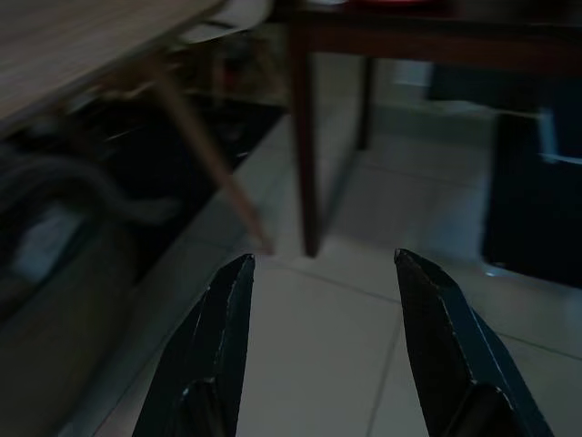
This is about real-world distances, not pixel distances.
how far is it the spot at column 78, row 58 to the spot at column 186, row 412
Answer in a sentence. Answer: Taking depth into account, the spot at column 78, row 58 and the spot at column 186, row 412 are 600 millimetres apart.
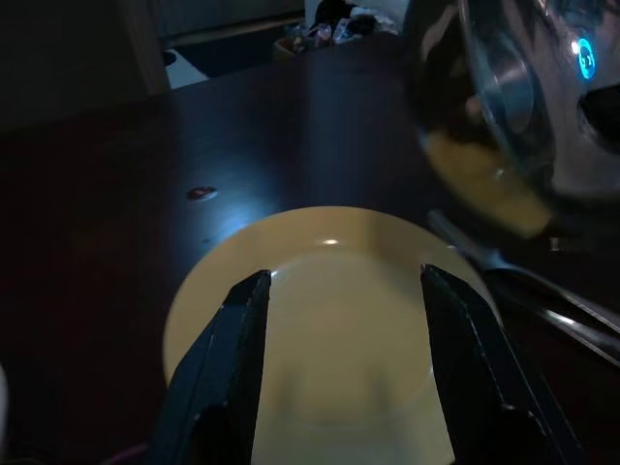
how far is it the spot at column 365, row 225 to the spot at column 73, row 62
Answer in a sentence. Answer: Taking depth into account, the spot at column 365, row 225 and the spot at column 73, row 62 are 891 millimetres apart.
